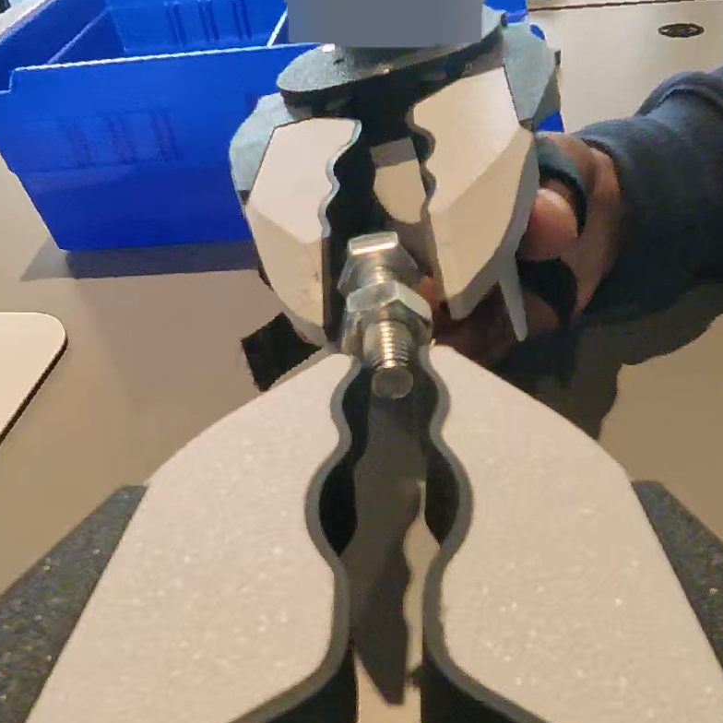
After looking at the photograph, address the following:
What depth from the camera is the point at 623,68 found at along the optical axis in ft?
1.849

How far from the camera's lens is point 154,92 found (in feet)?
1.204

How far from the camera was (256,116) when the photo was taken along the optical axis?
24.3cm

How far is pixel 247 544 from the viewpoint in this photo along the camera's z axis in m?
0.084

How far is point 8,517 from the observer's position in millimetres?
283

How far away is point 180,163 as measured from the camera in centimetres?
39.5

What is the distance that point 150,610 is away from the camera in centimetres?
7.5

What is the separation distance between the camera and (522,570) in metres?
0.079
